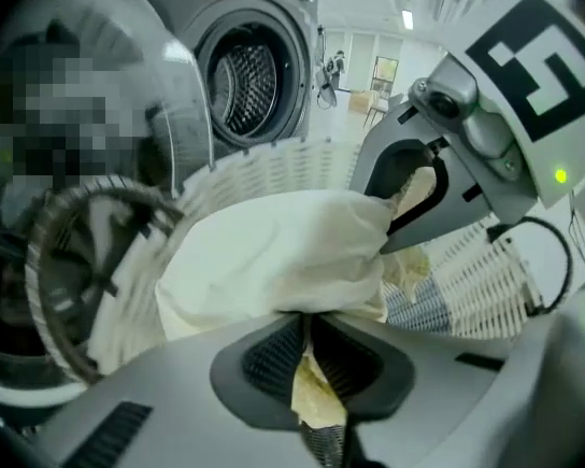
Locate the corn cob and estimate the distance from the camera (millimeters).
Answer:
I can't see the corn cob here.
Tell me the distance from the viewpoint to the cream garment seen at (272, 254).
Answer:
110 millimeters
Give the 3D distance separating the spot at pixel (243, 223) and the laundry basket seen at (281, 162).
Answer:
126 millimeters
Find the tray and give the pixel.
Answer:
I can't tell, because I don't see any tray.
what is distance of the spot at pixel (416, 142) to the camera
Answer:
77 millimeters
